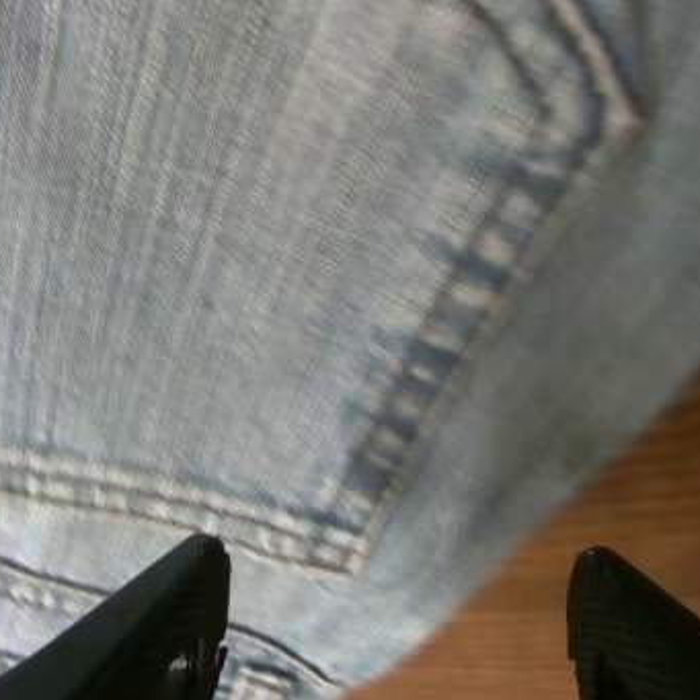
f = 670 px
> In the wrist camera image, does the gripper need to move up or down to point straight at the denim at (308, 235)?
up
> Find the left/right offset of the denim at (308, 235) relative to the tips of the gripper. Roughly is fine. Don't use digits.
left: eighteen millimetres
> The denim at (308, 235) — depth? Roughly is fine. Don't use digits.
one hundred thirty-two millimetres
